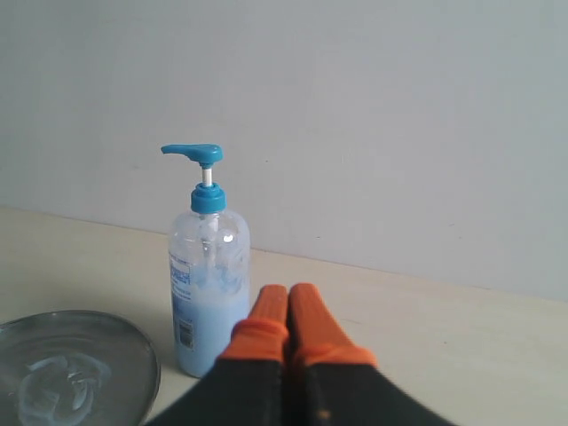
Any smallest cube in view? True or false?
false
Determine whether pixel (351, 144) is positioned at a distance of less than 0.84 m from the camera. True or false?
true
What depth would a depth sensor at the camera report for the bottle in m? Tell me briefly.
Approximately 0.444 m.
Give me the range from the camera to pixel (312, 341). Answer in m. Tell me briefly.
0.086 m, roughly.
